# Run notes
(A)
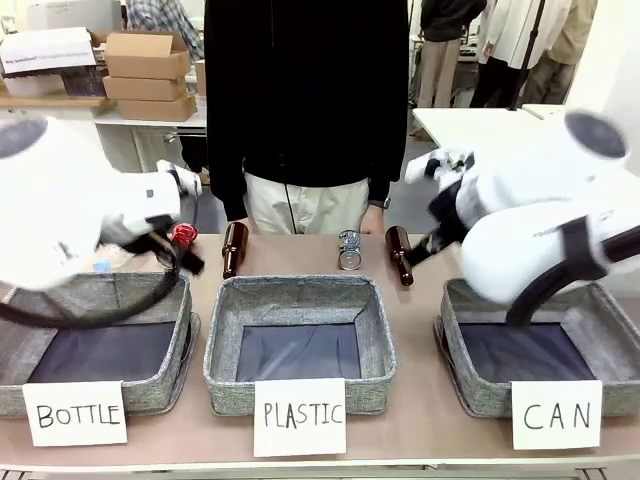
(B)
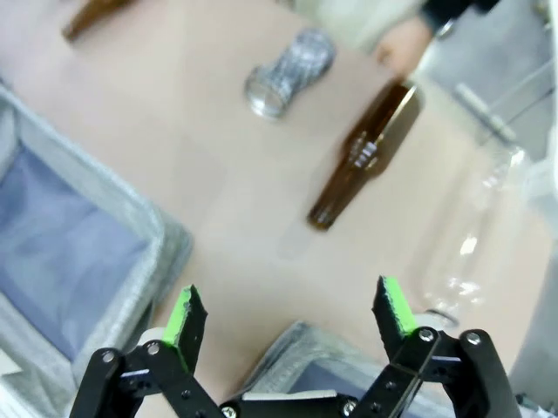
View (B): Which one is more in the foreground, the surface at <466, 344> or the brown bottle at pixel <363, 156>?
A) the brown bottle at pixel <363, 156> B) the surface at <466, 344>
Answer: B)
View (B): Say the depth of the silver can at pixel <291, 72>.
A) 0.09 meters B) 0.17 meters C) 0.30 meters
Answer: C)
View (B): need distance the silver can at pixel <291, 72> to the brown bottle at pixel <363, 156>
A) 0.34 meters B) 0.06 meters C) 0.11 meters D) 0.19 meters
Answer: C)
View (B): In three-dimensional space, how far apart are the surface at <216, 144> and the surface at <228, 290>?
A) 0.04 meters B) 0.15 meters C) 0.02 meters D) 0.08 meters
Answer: B)
